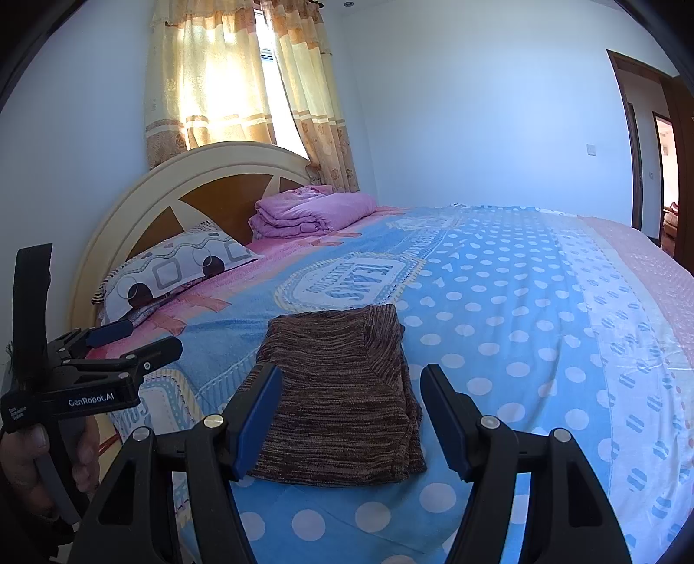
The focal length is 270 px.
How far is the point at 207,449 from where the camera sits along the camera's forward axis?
0.060 m

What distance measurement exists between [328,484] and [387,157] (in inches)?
99.53

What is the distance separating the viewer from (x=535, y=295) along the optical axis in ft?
1.327

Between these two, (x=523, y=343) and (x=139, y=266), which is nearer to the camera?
(x=523, y=343)

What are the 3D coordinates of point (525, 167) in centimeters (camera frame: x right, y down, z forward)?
(140.9, -105.4, 160.2)

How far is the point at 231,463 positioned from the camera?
61 millimetres

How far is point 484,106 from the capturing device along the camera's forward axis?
60.53 inches

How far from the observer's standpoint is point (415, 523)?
14.7 cm

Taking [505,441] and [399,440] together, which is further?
[399,440]

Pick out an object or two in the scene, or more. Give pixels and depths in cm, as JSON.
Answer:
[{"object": "folded brown knit garment", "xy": [342, 399], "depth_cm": 25.9}]

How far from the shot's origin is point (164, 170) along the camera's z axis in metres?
0.818

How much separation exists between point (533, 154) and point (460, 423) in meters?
2.344

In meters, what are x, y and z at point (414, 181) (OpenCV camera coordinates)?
(0.576, -1.053, 2.198)

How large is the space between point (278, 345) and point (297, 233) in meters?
0.897

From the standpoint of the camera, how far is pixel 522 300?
40.5 cm

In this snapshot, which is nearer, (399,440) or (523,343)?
(399,440)

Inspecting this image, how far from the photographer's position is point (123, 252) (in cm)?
75.1

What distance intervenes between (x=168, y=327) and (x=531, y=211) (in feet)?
4.897
